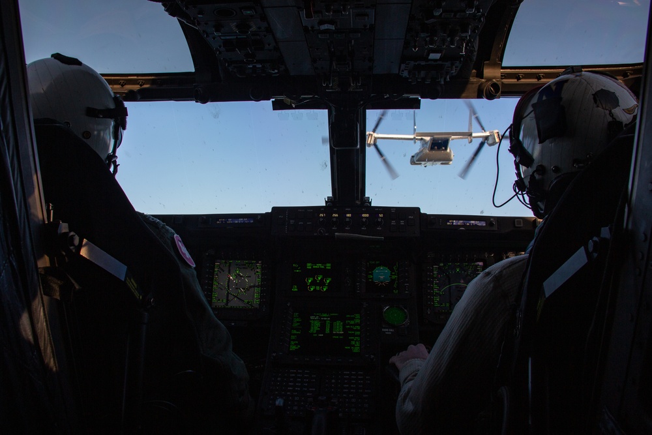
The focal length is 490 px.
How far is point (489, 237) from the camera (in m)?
1.51
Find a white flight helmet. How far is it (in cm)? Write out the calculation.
Pixel: (565, 131)
Endpoints: (517, 191), (609, 76)
Size in pixels = √((609 - 517)² + (191 - 76)²) = 147 px
Real size ≈ 26.5 cm
Depth = focal length · real size / size in pixels = 490 · 26.5 / 147 = 88.3 cm
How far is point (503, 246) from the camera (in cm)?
154.9
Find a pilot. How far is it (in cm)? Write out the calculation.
Pixel: (105, 134)
Endpoints: (50, 59), (251, 413)
Size in pixels = √((251 - 50)² + (413 - 59)²) = 407 px
Real size ≈ 85.1 cm
Depth = focal length · real size / size in pixels = 490 · 85.1 / 407 = 102.5 cm
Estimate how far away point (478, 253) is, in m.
1.56
